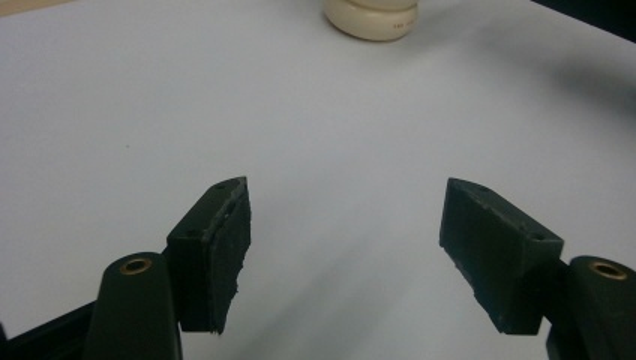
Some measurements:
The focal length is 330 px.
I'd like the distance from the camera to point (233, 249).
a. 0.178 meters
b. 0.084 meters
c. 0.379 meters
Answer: b.
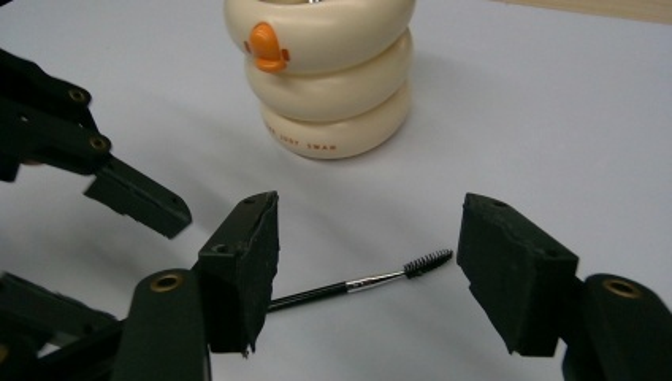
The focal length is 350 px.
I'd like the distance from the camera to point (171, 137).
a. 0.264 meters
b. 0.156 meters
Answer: a.
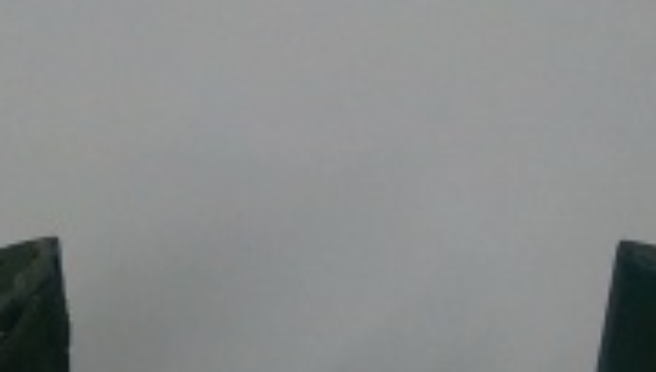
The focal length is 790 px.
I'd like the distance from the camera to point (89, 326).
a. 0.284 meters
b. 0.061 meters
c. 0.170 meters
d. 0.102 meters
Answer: c.
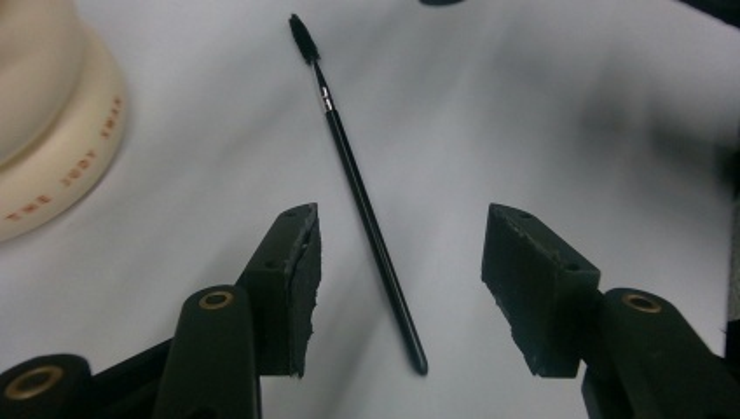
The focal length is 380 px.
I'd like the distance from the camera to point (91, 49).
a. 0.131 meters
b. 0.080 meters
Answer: a.
